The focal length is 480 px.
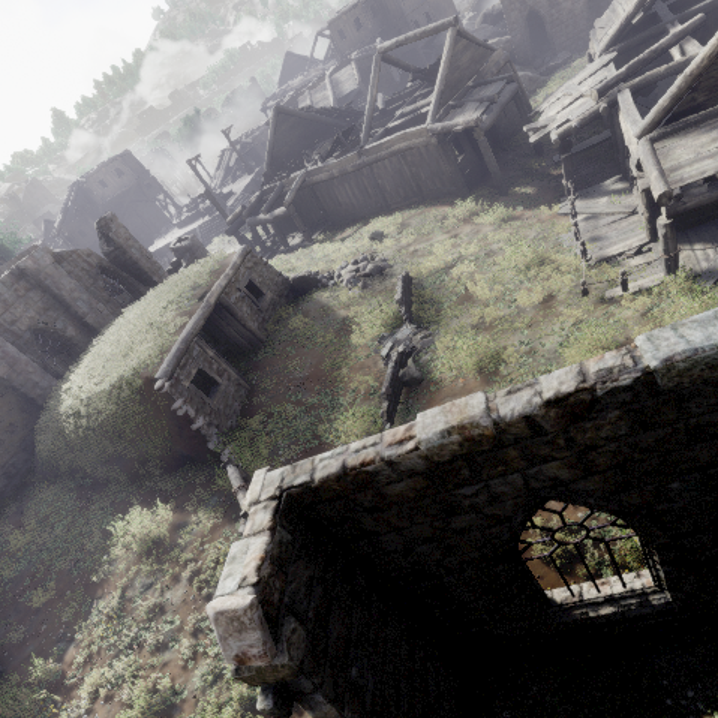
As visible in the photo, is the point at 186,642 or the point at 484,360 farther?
the point at 484,360

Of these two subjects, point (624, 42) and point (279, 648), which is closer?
point (279, 648)

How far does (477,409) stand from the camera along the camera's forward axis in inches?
176

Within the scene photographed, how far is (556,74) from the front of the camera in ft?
120

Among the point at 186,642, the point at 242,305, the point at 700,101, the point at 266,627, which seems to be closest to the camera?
the point at 266,627

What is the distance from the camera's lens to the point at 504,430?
14.3 feet

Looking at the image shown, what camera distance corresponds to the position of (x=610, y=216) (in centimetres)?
1722

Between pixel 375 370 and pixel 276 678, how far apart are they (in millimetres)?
11703

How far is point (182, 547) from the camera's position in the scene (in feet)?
41.2

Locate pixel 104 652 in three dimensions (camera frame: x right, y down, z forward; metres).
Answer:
(-5.73, 6.69, 10.97)

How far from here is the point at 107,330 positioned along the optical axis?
19.0 m

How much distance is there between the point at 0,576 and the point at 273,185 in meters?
24.9

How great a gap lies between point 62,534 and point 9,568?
4.52ft

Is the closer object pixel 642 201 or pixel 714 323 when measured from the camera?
pixel 714 323

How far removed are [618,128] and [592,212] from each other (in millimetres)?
3010

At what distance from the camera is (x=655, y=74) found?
53.3 feet

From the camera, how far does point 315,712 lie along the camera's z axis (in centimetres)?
473

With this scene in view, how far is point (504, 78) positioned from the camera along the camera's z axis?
932 inches

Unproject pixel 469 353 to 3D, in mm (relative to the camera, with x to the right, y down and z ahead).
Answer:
(3395, -141, 14297)

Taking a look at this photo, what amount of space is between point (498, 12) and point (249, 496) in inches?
2514

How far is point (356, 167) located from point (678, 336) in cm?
2516

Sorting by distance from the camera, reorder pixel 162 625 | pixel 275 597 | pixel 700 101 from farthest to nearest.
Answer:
pixel 700 101
pixel 162 625
pixel 275 597

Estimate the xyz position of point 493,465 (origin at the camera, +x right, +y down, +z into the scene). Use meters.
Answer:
(1.37, 1.09, 4.67)
